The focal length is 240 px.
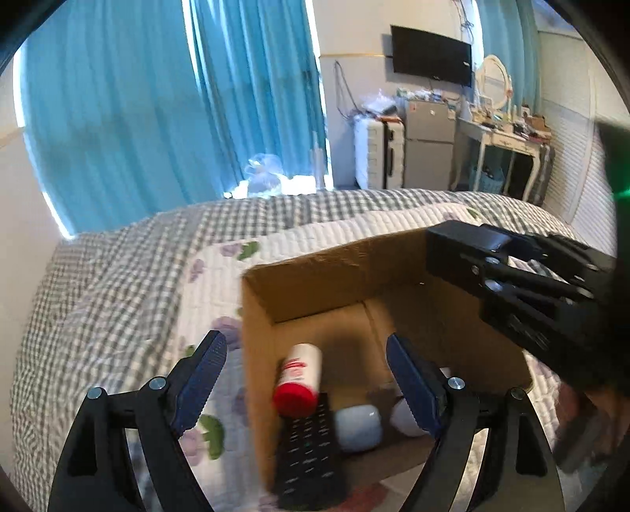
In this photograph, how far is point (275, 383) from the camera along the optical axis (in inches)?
8.07

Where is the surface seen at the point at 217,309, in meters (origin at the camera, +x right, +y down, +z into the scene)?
(-0.113, 0.050, 0.293)

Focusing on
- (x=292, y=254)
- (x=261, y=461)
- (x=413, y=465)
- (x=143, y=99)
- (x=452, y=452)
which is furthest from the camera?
(x=143, y=99)

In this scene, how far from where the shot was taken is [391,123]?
126.3 cm

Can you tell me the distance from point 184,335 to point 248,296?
13.1cm

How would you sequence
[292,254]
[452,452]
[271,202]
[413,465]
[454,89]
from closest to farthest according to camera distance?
[452,452]
[413,465]
[292,254]
[271,202]
[454,89]

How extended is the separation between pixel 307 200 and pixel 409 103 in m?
1.372

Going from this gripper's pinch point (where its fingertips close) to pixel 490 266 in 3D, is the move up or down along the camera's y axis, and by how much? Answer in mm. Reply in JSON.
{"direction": "up", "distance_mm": 37}

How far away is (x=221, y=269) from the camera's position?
0.338 metres

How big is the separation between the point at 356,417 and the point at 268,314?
5.55 inches

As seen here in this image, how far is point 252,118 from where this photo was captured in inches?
65.72

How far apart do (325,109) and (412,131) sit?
0.690m

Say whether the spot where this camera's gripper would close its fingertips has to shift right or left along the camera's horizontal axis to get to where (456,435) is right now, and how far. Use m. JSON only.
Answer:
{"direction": "right", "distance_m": 0.043}

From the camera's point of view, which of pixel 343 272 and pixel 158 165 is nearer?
pixel 343 272

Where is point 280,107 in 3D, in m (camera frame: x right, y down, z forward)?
(-0.199, -1.274, 1.585)

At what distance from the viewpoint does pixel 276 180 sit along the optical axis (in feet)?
4.611

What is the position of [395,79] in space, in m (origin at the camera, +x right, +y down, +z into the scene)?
(0.684, -1.446, 1.326)

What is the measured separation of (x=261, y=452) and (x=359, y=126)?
177.6 centimetres

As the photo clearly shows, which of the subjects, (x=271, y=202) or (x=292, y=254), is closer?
(x=292, y=254)

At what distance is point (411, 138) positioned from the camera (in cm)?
134.2

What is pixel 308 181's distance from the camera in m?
2.024

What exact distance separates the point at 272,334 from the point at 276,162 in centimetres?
176.0

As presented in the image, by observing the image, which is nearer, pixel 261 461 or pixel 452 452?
pixel 452 452

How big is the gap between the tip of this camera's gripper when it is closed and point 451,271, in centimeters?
10.0

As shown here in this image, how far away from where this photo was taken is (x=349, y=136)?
170.6cm

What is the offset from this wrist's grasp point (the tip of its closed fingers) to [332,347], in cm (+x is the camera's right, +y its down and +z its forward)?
(3.0, 5.1, 12.9)

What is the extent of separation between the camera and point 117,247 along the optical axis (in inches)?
16.49
